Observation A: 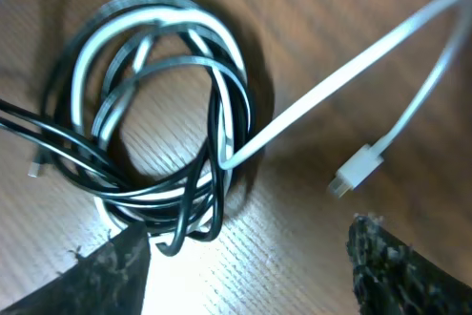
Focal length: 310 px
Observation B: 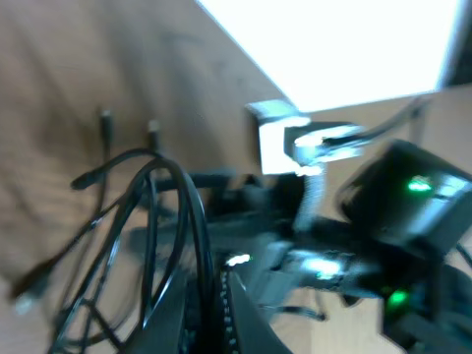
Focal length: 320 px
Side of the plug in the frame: left.
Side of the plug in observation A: right.
